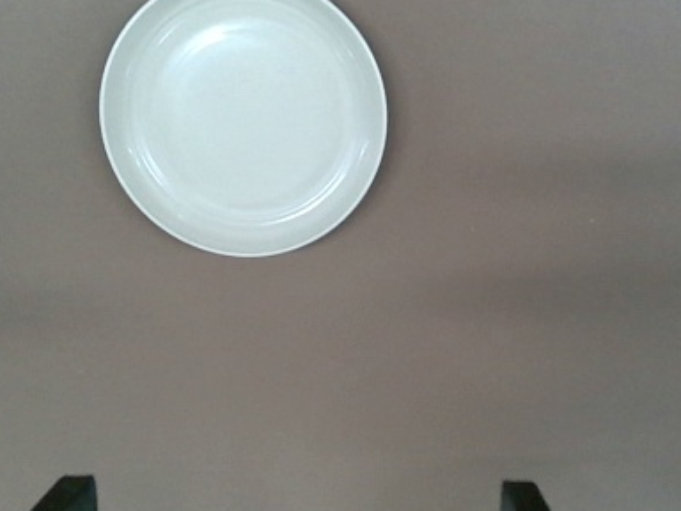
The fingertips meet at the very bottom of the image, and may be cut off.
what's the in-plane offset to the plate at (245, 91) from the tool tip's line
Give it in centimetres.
6.1cm to the left; 13.1cm up

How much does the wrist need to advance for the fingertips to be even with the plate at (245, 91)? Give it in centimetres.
about 34.4cm

